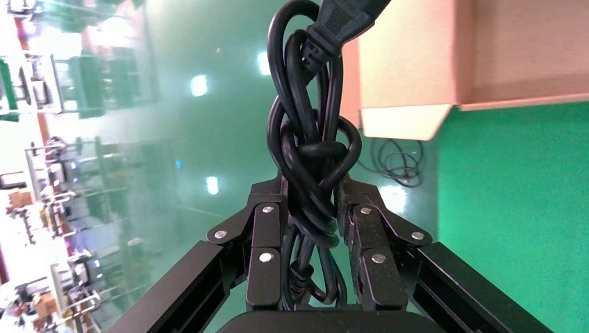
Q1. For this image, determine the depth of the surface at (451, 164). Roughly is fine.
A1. 17 inches

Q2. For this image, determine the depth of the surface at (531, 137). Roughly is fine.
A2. 14 inches

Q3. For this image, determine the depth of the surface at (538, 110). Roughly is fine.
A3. 14 inches

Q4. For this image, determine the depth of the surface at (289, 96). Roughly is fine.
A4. 5 inches

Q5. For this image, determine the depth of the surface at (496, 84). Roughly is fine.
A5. 15 inches

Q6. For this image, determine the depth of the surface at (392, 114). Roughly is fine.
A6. 18 inches

